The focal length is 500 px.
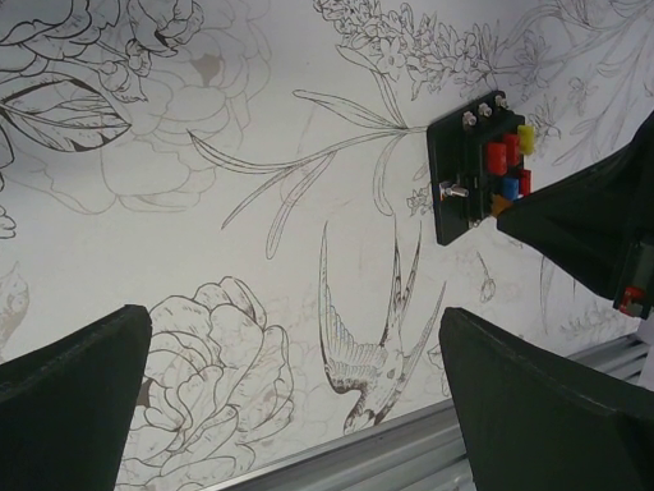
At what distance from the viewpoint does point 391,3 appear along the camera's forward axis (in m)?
0.257

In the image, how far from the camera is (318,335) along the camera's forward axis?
30.0 cm

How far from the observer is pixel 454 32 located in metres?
0.292

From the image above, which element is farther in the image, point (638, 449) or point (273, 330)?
point (273, 330)

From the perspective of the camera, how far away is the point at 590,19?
377 millimetres

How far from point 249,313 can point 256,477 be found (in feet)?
0.385

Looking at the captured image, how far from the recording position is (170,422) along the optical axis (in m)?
0.252

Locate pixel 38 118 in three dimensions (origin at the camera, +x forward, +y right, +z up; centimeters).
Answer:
(17.4, -10.4, 4.6)

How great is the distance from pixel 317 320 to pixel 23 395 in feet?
0.724

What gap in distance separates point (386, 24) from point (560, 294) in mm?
345

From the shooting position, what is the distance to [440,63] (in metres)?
0.293

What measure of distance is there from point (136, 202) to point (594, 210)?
0.742 feet

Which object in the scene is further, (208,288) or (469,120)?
(469,120)

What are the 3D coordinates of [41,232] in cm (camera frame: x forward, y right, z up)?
(18.6, -11.0, 0.5)

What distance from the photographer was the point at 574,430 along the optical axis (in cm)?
7.8

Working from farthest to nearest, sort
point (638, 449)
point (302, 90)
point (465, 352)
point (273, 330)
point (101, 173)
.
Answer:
point (273, 330) > point (302, 90) > point (101, 173) > point (465, 352) > point (638, 449)

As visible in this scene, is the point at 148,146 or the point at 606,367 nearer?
the point at 148,146

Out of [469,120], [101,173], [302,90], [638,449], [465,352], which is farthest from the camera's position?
[469,120]

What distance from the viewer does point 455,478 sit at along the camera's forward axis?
46.9 centimetres

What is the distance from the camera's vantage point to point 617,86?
434 mm

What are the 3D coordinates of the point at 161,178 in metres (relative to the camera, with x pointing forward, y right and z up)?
(0.210, -0.071, 0.029)

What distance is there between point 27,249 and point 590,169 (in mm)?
274

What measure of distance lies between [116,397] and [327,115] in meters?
0.177
